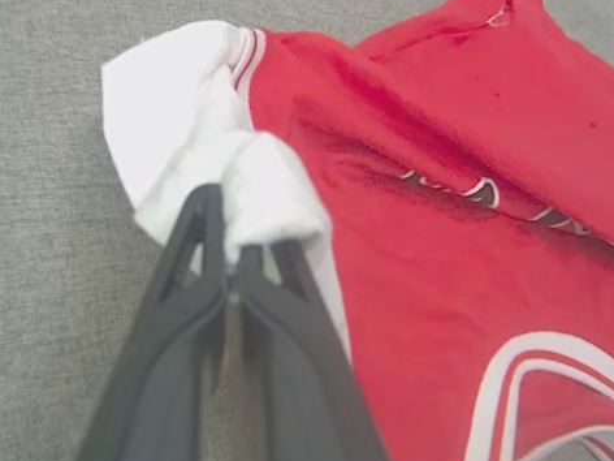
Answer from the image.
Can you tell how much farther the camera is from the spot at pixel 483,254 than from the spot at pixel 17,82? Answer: Looks like 7.1 centimetres.
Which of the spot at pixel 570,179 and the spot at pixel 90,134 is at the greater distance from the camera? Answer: Looks like the spot at pixel 570,179.
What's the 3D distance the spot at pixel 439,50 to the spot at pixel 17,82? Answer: I get 21.1 centimetres.
